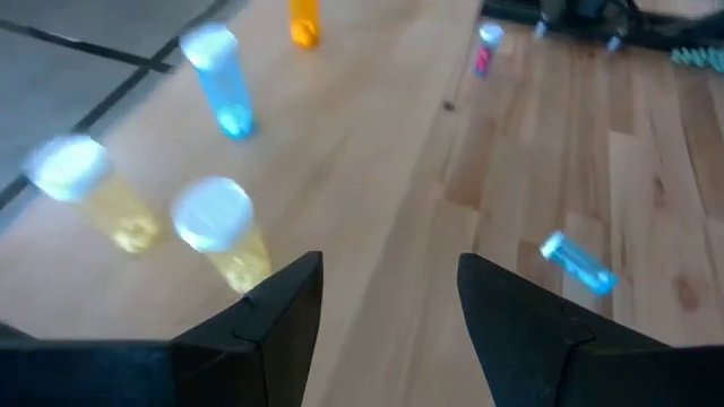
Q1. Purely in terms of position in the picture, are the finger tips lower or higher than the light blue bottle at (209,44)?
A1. Lower.

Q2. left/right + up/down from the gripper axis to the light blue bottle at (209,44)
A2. Left 3.7 inches, then up 2.8 inches.

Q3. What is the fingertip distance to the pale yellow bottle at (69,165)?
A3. 5.4 inches.

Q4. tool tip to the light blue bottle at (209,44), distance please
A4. 6.4 inches.

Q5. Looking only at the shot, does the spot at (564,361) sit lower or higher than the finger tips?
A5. Lower.

